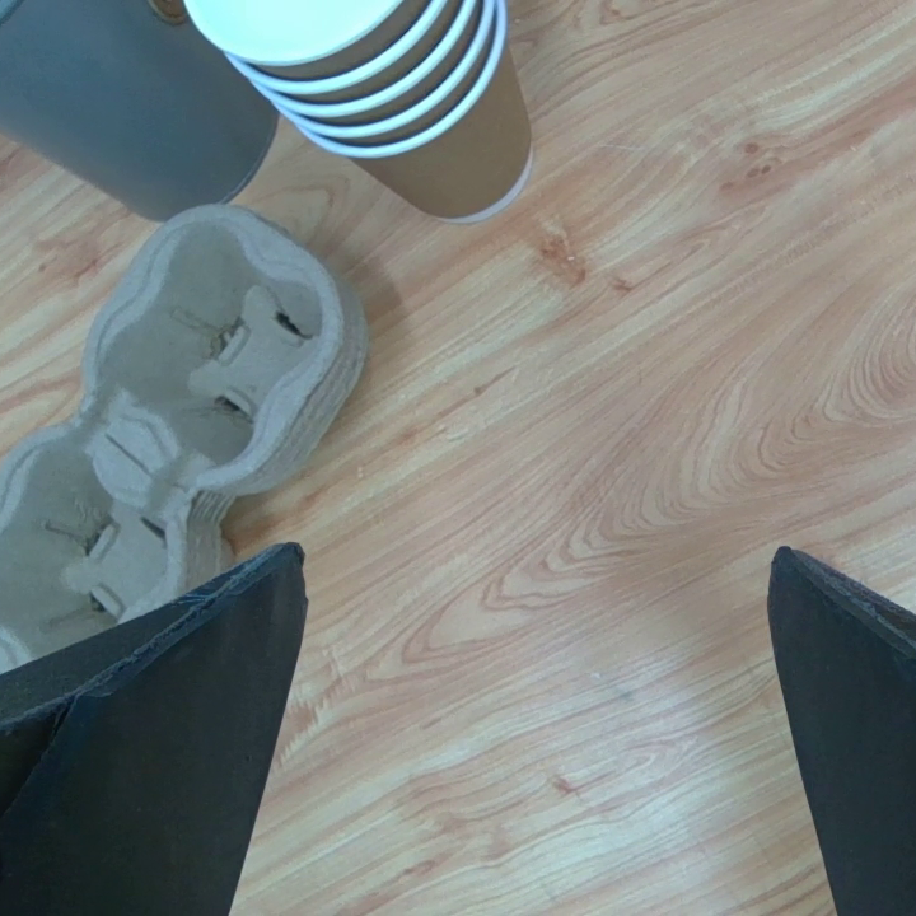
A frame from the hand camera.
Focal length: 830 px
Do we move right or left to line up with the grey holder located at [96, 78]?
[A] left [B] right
[A] left
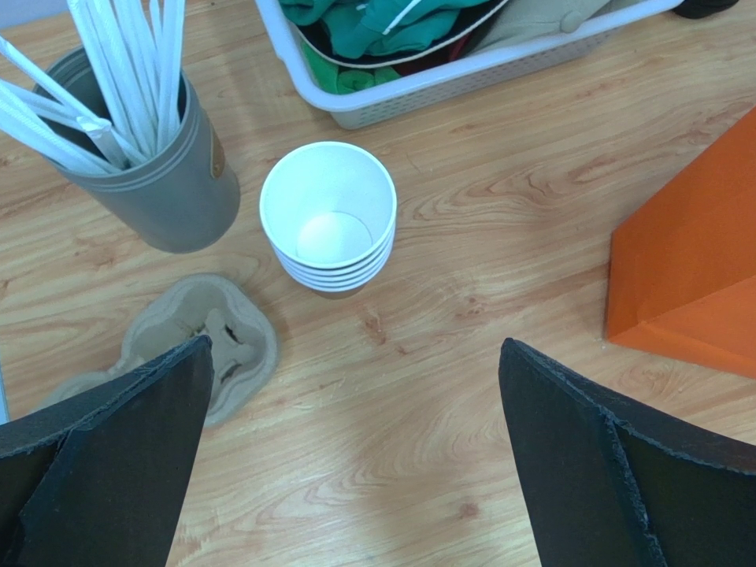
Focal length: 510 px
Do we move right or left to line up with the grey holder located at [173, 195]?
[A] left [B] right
[A] left
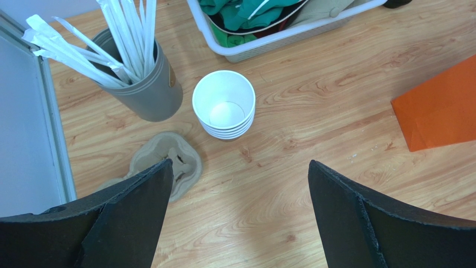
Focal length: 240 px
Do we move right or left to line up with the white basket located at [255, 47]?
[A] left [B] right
[B] right
